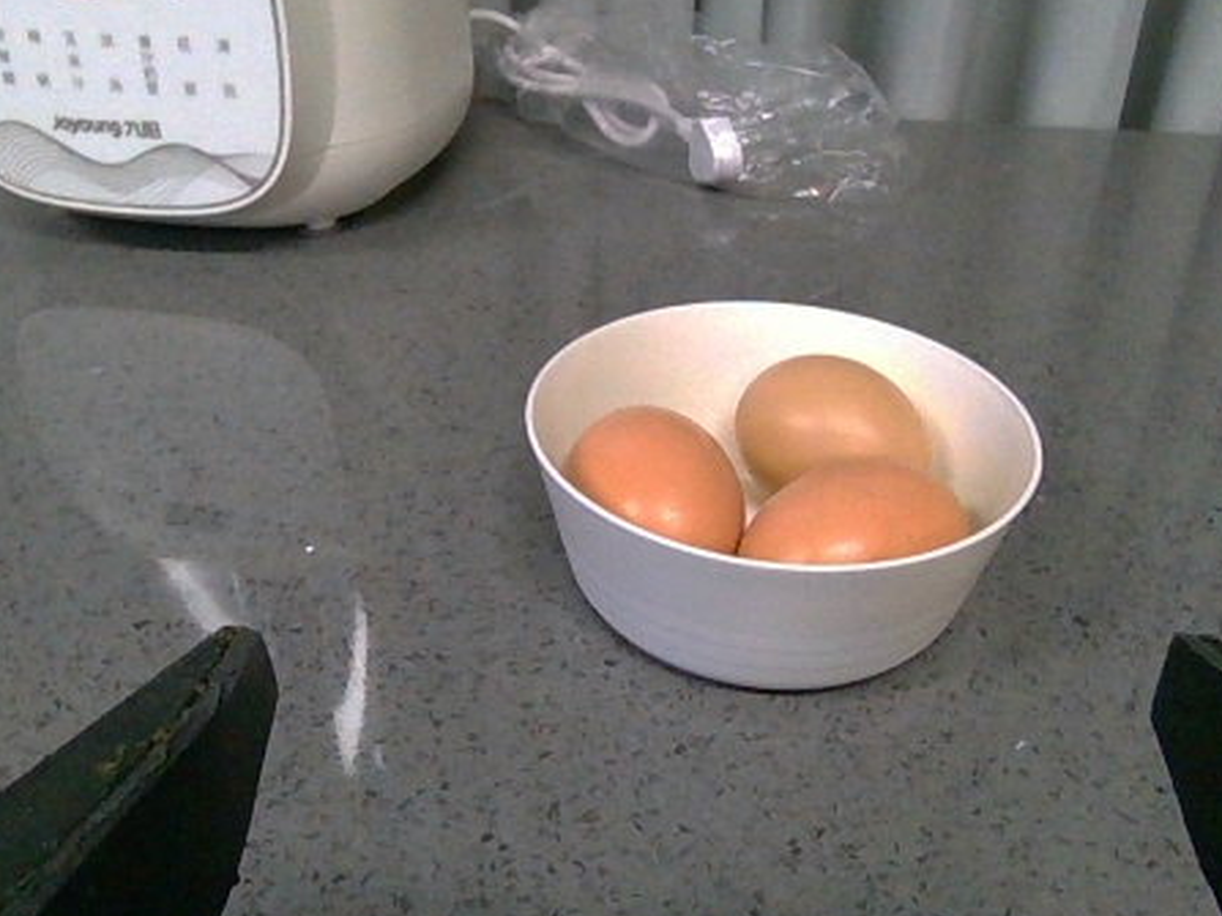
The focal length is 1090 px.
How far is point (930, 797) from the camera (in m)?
0.22
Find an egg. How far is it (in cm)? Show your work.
Position in the image: (643, 460)
Edge pixels: (583, 432), (742, 511)
Apparent size = √((742 − 583)² + (511 − 432)²) = 178 px
Physical size ≈ 4.3 cm
Distance = focal length × physical size ÷ apparent size = 1090 × 4.3 ÷ 178 = 26.3 cm
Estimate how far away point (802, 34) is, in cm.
63.4
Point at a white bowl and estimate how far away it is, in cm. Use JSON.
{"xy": [723, 616], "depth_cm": 22.0}
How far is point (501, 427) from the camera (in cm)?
33.8
